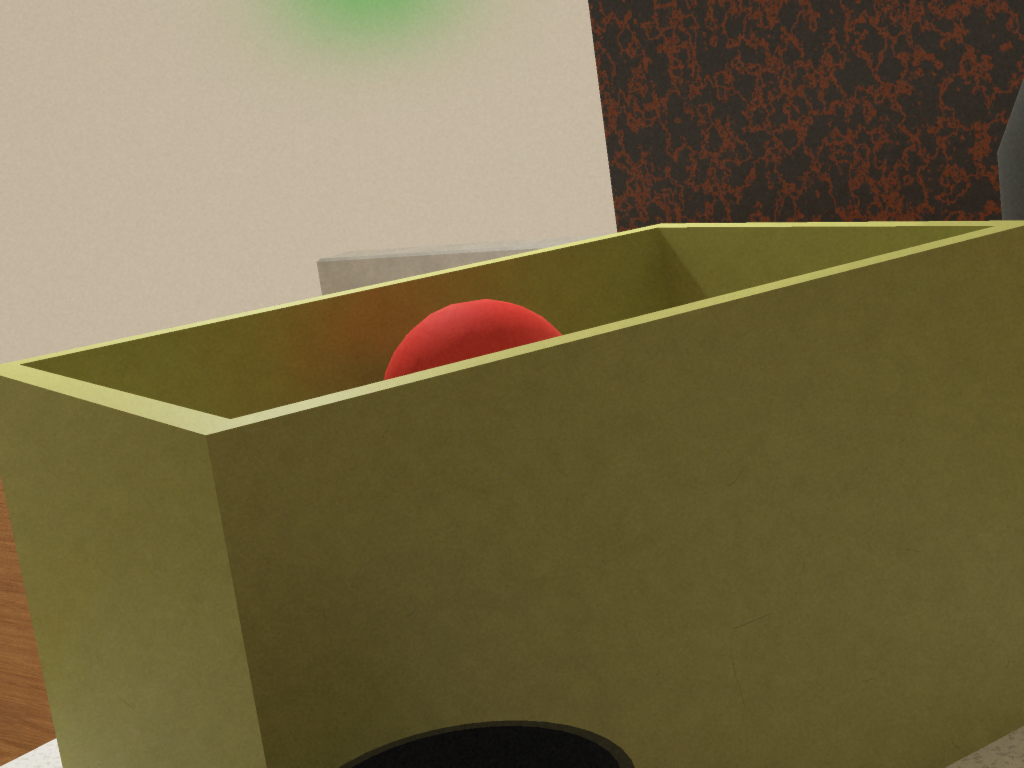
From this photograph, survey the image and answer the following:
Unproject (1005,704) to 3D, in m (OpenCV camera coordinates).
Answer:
(0.167, 0.109, 0.509)

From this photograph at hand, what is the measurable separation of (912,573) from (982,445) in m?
0.050

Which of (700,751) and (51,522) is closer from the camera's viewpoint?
(700,751)

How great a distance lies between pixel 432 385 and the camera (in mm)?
373

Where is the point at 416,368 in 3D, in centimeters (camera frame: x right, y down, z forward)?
(-3.3, -0.5, 51.4)

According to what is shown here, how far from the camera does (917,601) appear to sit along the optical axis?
1.573 feet

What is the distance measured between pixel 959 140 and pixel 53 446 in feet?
14.838

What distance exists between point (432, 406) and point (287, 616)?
6.2 cm

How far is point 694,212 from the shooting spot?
5717 mm

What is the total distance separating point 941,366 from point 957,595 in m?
0.076

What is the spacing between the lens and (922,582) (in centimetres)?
48.0

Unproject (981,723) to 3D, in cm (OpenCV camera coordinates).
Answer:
(15.7, 11.4, 50.2)

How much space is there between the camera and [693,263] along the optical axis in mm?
635

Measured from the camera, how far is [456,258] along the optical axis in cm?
208.0

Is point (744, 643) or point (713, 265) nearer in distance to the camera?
point (744, 643)

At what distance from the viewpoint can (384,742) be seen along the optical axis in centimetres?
37.4

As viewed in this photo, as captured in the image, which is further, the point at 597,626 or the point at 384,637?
the point at 597,626

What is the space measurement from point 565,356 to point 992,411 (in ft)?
0.572

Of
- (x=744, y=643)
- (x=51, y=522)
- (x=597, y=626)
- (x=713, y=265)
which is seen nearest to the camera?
(x=597, y=626)

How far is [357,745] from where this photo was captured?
0.369m

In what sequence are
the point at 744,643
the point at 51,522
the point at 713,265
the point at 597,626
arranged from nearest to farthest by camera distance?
the point at 597,626 → the point at 744,643 → the point at 51,522 → the point at 713,265

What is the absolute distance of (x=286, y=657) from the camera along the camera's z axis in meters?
0.357

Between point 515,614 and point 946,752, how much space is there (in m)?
0.185
